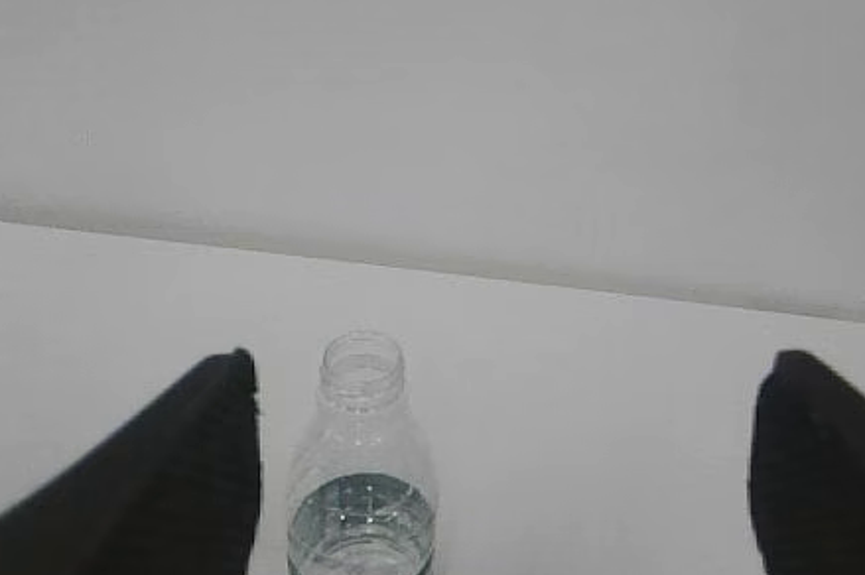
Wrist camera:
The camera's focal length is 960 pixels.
In the gripper's own frame, the bottle at <361, 538>'s up/down displacement from the approach line is 19.1 cm down.
The remaining forward travel before the fingers are even with the bottle at <361, 538> is 17.3 cm.
Relative to the end effector, the bottle at <361, 538> falls on the left.
